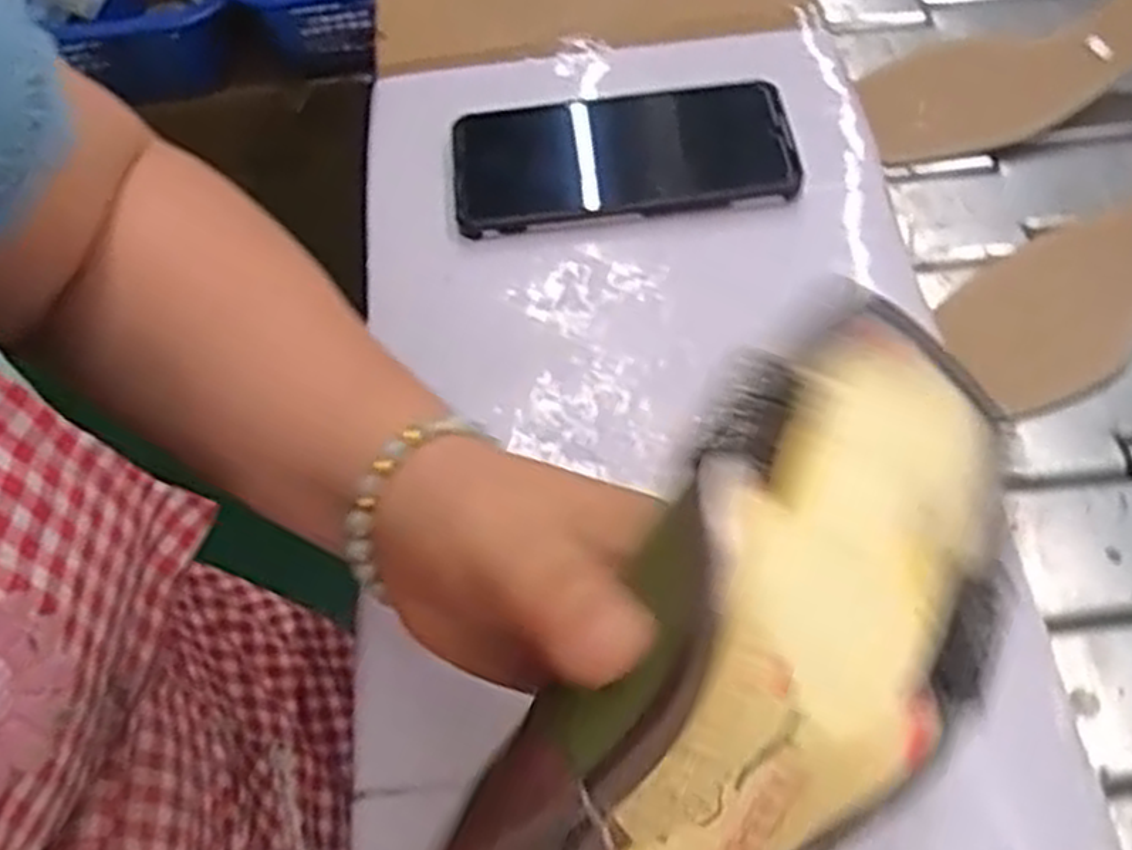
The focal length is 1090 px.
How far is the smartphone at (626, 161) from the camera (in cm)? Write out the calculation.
Edges: (452, 178), (792, 137)
Actual span across the line of sight: about 16.6 cm
Apparent span = sqrt((792 - 452)^2 + (178 - 137)^2) = 342 px
Depth = focal length * actual span / apparent span = 1090 * 16.6 / 342 = 52.9 cm
